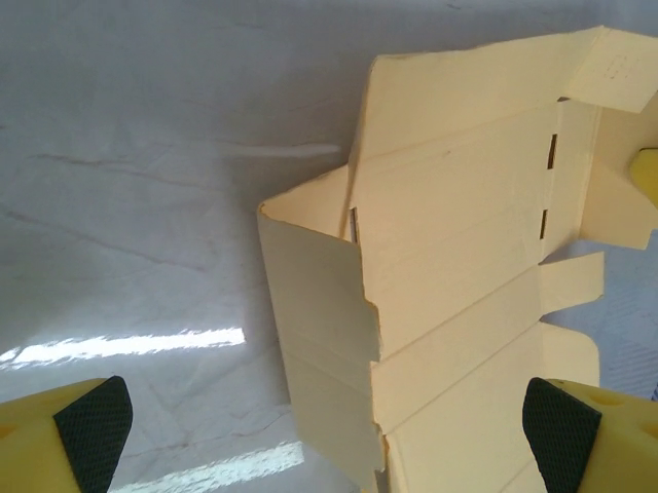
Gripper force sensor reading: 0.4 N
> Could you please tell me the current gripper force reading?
0.4 N
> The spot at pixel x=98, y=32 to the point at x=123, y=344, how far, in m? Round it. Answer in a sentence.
The segment joining the spot at pixel x=98, y=32 and the point at x=123, y=344 has a length of 0.09 m.
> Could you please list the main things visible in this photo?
Unfolded box, gripper fingers, grey surface
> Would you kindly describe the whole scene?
An opened, partly unfolded tan box with several flaps and slots rests on a shiny grey surface with faint streaks. Two yellow gripper fingers with dark pads reach in from the lower left and lower right. Bright reflections show on the surface at the lower left.
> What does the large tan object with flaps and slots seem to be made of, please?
Cardboard
